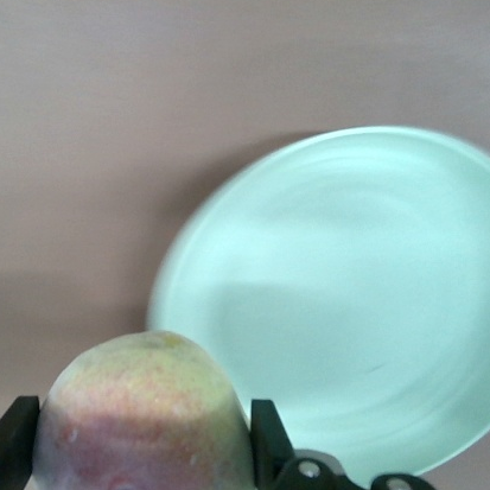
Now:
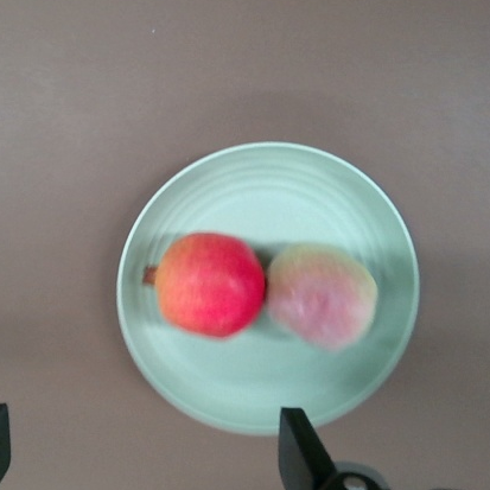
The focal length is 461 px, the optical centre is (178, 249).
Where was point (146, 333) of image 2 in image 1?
hidden
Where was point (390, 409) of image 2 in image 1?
[477, 458]
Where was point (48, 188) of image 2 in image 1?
[42, 182]
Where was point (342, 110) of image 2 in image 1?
[469, 80]
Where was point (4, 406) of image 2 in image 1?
on the gripper
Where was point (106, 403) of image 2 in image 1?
hidden
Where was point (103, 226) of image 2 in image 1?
[124, 237]
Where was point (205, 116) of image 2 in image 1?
[277, 83]
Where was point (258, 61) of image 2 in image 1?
[359, 0]
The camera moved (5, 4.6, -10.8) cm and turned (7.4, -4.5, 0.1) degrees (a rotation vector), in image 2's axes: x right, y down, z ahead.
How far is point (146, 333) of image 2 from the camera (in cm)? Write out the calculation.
Match in image 1: hidden, so can't triangulate
Estimated depth ≈ 36.9 cm
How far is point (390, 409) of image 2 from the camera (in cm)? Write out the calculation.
Match in image 1: (477, 458)
Lens distortion: small
Corrected for the turn = (477, 458) rotated by (-7.4, 4.5, -0.1) degrees = (557, 550)
Parallax in x = 557 − 390 = 167 px
Pixels from centre = 557 − 178 = 379 px
Depth = (focal length × move right − pixels from centre × move ahead) ÷ parallax = (461 × 5 − 379 × (-10.8)) ÷ 167 = (2305 − (-4093.2)) ÷ 167 = 6398.2 ÷ 167 = 38.3 cm
